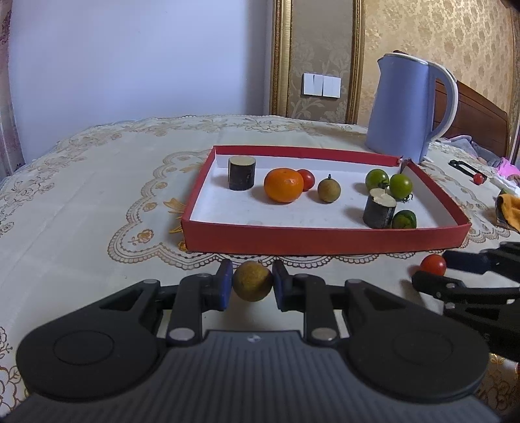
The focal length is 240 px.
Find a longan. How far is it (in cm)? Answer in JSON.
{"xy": [253, 281], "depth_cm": 12.6}
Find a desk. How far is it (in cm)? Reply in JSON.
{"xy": [81, 195], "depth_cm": 28.3}
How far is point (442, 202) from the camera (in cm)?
25.5
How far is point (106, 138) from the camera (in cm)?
50.4
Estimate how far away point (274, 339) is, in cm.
5.9
